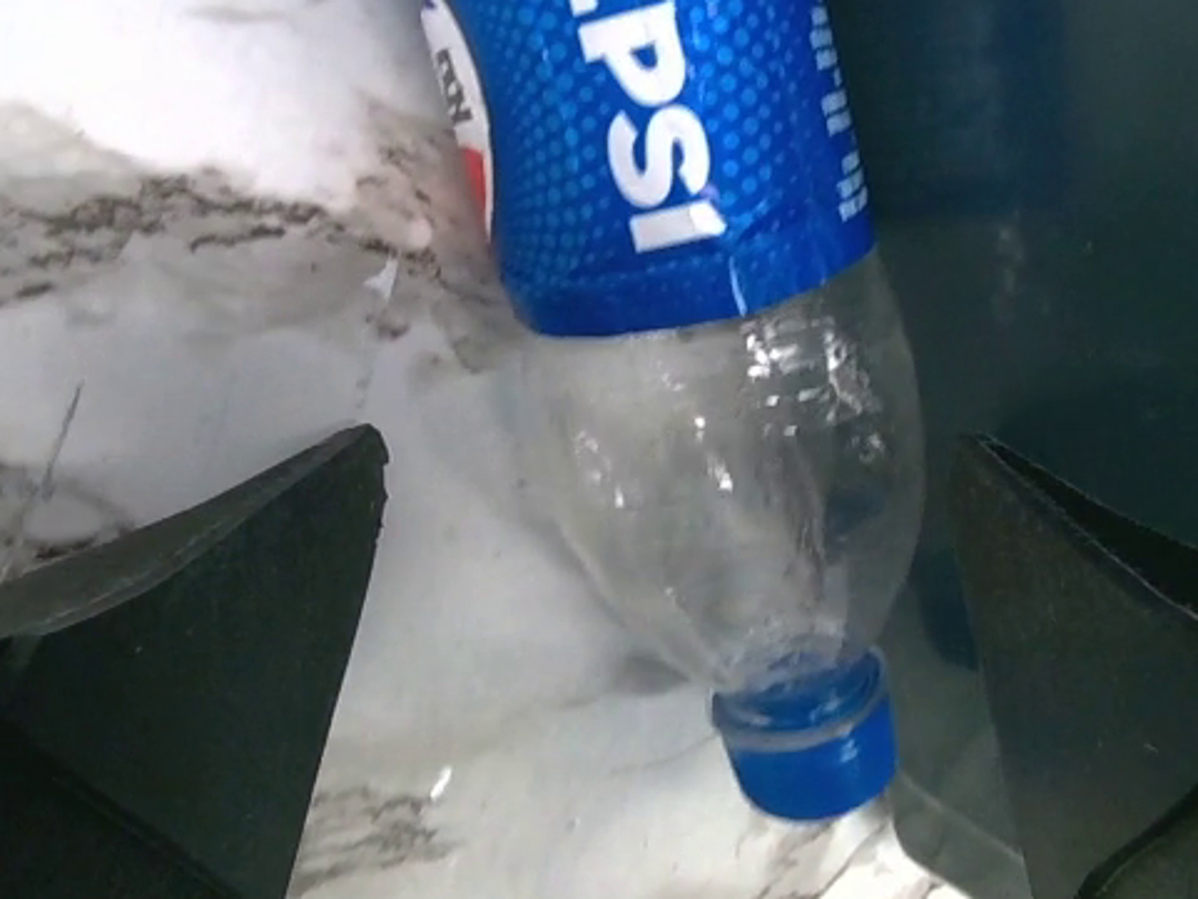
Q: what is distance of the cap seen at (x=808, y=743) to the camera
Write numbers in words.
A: Six inches.
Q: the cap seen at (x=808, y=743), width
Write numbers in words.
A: One inch.
